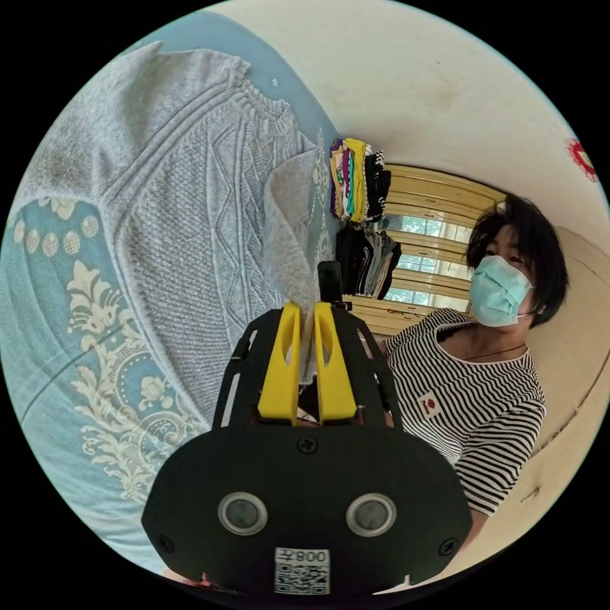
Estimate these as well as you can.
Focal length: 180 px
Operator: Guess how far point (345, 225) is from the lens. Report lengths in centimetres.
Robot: 98.7 cm
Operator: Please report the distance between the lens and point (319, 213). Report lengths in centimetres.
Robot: 55.3 cm
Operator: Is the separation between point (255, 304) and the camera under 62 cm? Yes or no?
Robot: yes
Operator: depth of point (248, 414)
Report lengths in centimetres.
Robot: 6.0 cm
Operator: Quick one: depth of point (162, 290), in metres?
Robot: 0.138 m
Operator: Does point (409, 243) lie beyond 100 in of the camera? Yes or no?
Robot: no
